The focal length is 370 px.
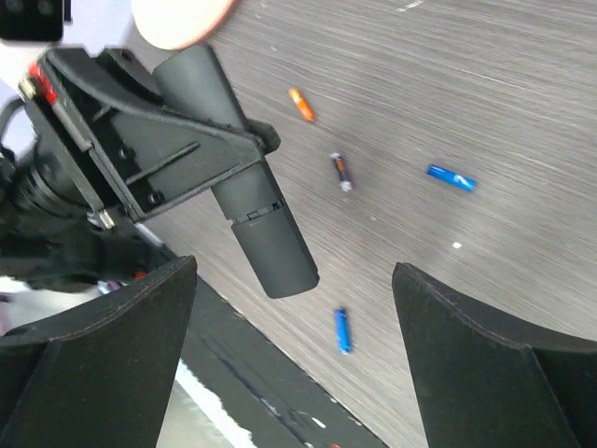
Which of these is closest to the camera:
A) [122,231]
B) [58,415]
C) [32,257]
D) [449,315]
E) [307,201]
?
[58,415]

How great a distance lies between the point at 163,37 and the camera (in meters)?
0.511

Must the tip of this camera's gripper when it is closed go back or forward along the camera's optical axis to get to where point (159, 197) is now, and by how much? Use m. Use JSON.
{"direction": "forward", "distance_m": 0.065}

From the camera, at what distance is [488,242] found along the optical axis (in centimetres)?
30.8

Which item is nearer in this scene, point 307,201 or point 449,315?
point 449,315

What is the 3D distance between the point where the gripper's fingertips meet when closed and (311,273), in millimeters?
77

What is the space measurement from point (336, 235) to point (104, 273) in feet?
0.927

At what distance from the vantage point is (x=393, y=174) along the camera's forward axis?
0.352 meters

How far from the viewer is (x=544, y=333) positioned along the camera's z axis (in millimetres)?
77

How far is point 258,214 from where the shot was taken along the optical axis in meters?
0.214

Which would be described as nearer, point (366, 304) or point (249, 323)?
point (366, 304)

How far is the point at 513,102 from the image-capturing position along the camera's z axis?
30.8cm

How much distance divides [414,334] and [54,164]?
0.224 metres

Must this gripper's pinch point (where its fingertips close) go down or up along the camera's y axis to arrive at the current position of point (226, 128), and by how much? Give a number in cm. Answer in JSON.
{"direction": "up", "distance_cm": 6.9}

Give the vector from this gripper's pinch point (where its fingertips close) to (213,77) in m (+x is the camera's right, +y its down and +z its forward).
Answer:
(-0.043, -0.095, 0.044)

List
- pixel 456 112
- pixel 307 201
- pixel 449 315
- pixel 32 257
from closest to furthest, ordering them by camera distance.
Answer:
pixel 449 315 → pixel 32 257 → pixel 456 112 → pixel 307 201

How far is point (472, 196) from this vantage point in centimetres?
31.7

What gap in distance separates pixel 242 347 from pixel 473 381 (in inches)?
14.53

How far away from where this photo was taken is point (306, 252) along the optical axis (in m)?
0.224

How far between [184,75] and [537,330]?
190 mm

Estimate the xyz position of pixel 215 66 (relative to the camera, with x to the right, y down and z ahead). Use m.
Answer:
(-0.045, -0.083, 0.192)

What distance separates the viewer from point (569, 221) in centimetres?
28.2

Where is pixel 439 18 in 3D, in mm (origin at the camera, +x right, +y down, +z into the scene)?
(133, -195, 343)

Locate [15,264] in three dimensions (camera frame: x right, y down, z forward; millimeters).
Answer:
(-224, 32, 285)

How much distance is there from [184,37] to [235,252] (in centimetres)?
30.3

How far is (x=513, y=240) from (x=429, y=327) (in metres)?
0.238

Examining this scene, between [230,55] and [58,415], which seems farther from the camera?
[230,55]
